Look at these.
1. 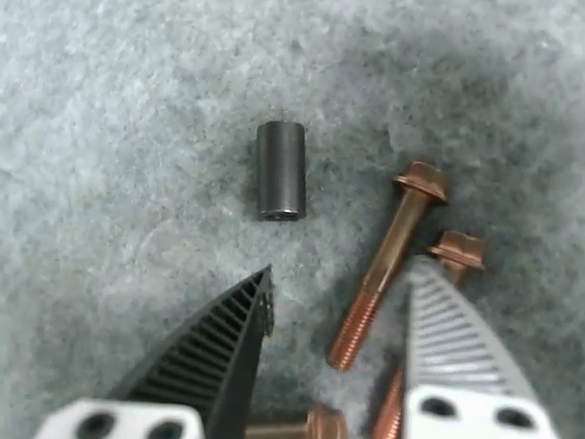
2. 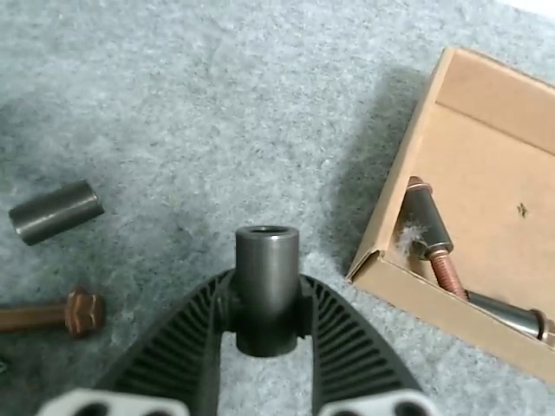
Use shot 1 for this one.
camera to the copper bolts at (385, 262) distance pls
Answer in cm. 13.8 cm.
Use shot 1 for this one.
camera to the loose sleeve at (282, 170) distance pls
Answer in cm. 14.6 cm.
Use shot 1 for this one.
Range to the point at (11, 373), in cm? 16.7 cm.
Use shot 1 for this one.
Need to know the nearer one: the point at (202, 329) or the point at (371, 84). The point at (202, 329).
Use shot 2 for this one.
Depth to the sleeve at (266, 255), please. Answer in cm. 10.6 cm.
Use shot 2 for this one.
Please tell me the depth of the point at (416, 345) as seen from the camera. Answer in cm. 17.9 cm.
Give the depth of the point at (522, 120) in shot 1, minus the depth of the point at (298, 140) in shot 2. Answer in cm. -8.3 cm.
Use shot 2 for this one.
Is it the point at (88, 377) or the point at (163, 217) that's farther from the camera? The point at (163, 217).
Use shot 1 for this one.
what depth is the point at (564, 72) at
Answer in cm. 14.5 cm.
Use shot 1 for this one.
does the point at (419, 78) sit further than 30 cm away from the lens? No.
